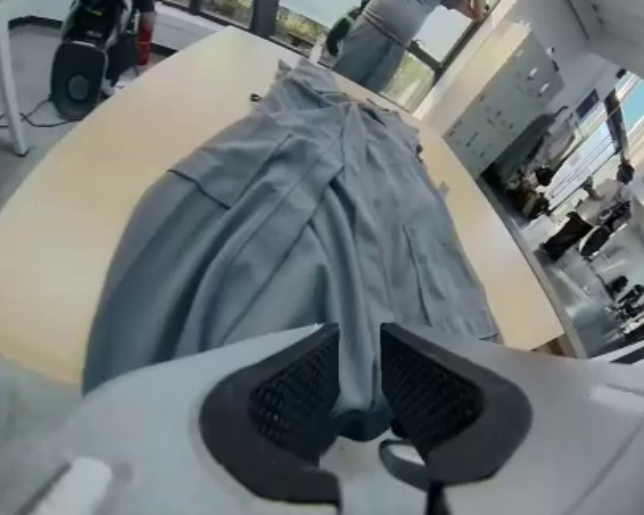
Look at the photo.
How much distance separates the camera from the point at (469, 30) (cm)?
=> 142.4 centimetres.
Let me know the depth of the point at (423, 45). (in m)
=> 1.670 metres.
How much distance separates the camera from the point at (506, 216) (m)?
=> 2.283 metres.
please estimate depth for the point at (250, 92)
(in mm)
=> 384 millimetres.
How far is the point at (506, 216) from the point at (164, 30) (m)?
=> 3.980 metres.
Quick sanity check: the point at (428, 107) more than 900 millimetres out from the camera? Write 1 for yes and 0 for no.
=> 1
